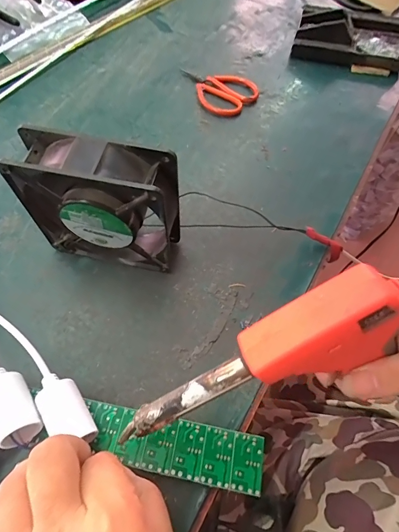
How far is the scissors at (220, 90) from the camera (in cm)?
46.6
